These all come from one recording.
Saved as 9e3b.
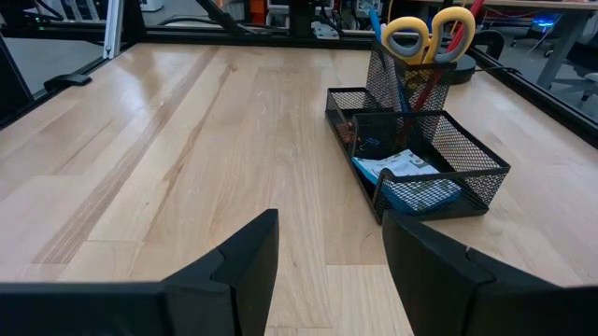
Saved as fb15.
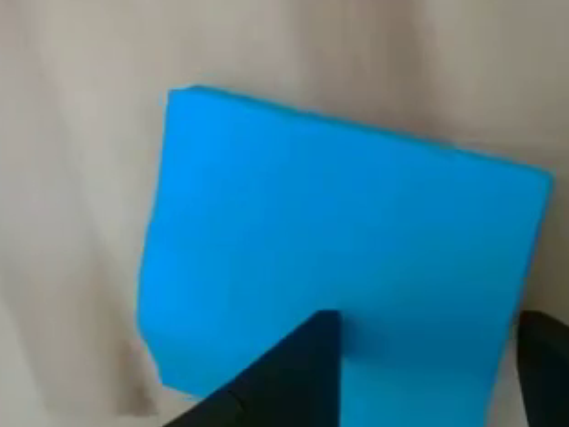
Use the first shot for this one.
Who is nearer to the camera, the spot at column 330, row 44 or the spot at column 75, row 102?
The spot at column 75, row 102.
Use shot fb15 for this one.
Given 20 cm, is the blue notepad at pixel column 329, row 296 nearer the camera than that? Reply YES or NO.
YES.
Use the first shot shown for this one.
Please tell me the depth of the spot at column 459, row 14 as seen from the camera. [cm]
About 23.9 cm.
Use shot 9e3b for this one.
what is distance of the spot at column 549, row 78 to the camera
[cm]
About 261.9 cm.
